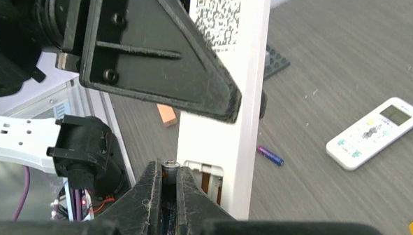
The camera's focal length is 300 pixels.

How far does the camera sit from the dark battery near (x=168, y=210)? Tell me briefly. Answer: I'd estimate 11.9 centimeters.
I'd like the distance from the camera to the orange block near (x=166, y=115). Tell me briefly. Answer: Close to 54.4 centimeters.
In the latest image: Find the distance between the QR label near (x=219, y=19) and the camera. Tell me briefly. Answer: I'd estimate 14.5 centimeters.
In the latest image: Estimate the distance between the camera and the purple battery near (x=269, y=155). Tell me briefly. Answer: 46.6 centimeters, roughly.
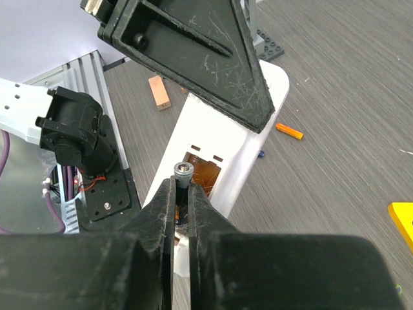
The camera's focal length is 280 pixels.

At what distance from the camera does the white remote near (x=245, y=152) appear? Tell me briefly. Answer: Looks like 14.9 centimeters.
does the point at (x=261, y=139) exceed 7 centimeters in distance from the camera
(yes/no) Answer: yes
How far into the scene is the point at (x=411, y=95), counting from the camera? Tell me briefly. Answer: 43.5 centimeters, roughly.
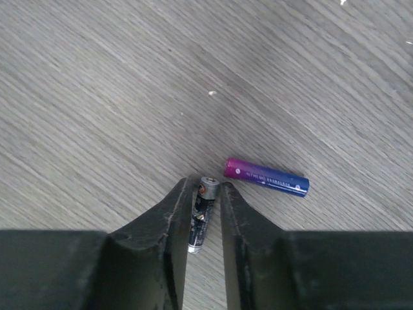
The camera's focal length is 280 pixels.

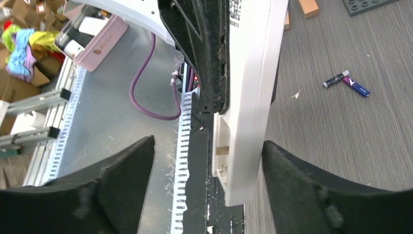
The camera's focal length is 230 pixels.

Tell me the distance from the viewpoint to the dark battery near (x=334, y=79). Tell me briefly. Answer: Roughly 35.5 centimeters.
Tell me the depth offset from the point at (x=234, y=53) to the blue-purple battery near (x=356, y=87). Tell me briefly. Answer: Around 23.3 centimeters deeper.
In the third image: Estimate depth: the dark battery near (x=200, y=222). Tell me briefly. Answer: Somewhere near 14.9 centimeters.
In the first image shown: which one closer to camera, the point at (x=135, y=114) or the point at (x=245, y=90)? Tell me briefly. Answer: The point at (x=245, y=90), it seems.
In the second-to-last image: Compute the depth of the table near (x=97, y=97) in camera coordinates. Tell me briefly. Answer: It's roughly 14.7 centimeters from the lens.
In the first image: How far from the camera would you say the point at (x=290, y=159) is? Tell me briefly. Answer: Approximately 46.1 centimeters.
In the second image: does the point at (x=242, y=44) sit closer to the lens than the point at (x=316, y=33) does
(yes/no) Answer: yes
